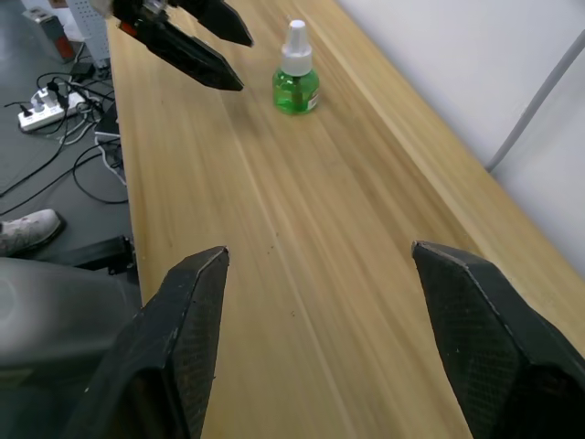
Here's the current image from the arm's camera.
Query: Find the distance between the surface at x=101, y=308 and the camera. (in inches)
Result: About 14.7 in.
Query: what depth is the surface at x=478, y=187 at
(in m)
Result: About 0.322 m.
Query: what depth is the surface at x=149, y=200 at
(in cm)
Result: About 31.2 cm.
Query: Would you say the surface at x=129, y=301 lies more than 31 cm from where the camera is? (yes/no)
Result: Yes.
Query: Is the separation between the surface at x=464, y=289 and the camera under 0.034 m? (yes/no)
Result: No.
